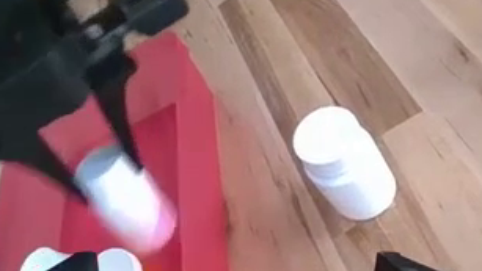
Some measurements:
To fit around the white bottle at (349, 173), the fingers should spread 1.5 in.
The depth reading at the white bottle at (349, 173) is 10.6 in.
